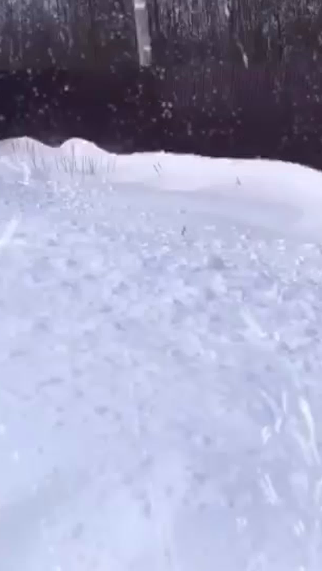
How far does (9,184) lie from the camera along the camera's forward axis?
1189 cm

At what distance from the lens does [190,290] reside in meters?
6.37

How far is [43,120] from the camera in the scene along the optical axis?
1695cm

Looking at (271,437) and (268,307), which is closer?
(271,437)

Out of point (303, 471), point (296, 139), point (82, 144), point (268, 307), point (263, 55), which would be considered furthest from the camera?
point (263, 55)

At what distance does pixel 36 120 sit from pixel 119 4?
27.2 ft

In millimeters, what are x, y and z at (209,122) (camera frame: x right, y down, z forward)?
(856, -2853, 14406)

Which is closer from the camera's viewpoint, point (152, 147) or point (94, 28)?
point (152, 147)

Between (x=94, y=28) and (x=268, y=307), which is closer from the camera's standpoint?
(x=268, y=307)

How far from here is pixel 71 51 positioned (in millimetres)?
25630

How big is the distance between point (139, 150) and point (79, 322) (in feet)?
33.1

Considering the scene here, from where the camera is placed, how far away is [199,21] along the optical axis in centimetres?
2384

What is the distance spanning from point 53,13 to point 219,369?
2321cm

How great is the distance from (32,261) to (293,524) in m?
4.24

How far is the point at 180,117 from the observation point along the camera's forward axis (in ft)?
48.2

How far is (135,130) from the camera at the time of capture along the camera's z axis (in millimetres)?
15272

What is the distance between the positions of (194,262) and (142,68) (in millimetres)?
8569

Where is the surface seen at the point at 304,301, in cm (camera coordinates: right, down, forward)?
(107, 12, 613)

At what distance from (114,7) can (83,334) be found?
20442 mm

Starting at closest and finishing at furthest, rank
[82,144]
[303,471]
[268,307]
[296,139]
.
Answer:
[303,471] → [268,307] → [296,139] → [82,144]

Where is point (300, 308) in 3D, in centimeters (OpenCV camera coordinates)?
(101, 17, 598)

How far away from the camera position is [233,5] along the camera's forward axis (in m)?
22.2

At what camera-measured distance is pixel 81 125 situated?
53.1 ft
